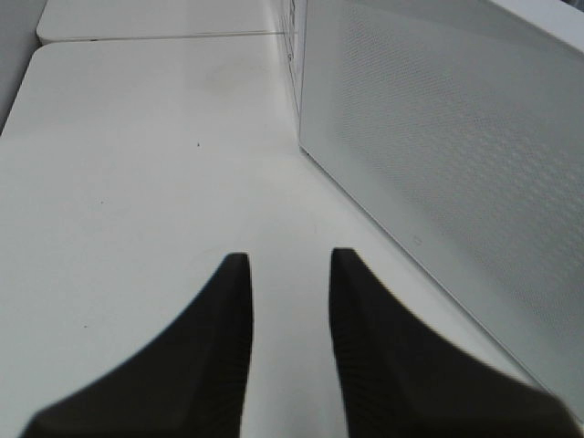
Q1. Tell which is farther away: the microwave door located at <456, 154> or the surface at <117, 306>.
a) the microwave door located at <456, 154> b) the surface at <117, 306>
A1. b)

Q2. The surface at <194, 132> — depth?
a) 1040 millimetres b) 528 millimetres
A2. b)

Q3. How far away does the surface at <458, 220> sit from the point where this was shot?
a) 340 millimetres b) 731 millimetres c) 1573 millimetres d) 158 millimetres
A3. a)

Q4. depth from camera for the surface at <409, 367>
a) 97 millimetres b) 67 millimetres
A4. b)

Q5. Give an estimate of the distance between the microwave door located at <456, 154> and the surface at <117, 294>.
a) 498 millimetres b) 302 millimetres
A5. b)

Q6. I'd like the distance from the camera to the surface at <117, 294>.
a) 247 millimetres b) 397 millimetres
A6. b)

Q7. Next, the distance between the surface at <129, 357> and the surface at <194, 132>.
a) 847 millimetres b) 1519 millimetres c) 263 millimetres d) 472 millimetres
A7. c)

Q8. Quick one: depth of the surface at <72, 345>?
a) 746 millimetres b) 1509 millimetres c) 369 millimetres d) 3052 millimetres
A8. c)

